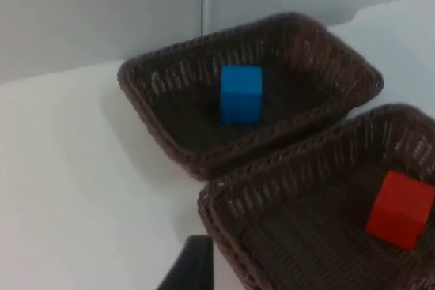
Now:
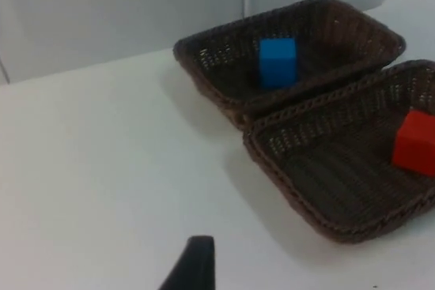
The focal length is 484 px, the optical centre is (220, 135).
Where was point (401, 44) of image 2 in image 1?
[378, 81]
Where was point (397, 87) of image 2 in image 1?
[372, 134]
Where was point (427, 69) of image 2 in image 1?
[406, 116]
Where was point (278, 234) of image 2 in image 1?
out of view
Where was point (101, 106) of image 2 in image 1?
[29, 136]
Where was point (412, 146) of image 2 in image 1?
[390, 218]
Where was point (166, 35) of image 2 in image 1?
[111, 46]
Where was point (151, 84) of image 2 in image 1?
[91, 108]
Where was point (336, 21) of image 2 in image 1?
[306, 44]
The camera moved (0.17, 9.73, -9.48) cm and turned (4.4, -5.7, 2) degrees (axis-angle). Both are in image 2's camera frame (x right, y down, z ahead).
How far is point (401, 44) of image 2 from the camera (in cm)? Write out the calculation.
In image 1: (378, 81)
Lens distortion: small
With the camera's turn undone = (378, 81) rotated by (-4.4, 5.7, -2) degrees = (431, 111)
Disparity in y = 111 - 44 = 67 px
Pixels from centre = 111 - 135 = -24 px
Depth = (focal length * move down - pixels from centre * move ahead) / disparity = (484 * 9.73 - (-24) * (-9.48)) / 67 = (4709.32 - 227.52) / 67 = 4481.8 / 67 = 66.9 cm
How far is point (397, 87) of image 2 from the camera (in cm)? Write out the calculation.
In image 1: (372, 134)
Lens distortion: small
With the camera's turn undone = (372, 134) rotated by (-4.4, 5.7, -2) degrees = (428, 166)
Disparity in y = 166 - 87 = 79 px
Pixels from centre = 166 - 135 = 31 px
Depth = (focal length * move down - pixels from centre * move ahead) / disparity = (484 * 9.73 - 31 * (-9.48)) / 79 = (4709.32 - (-293.88)) / 79 = 5003.2 / 79 = 63.3 cm
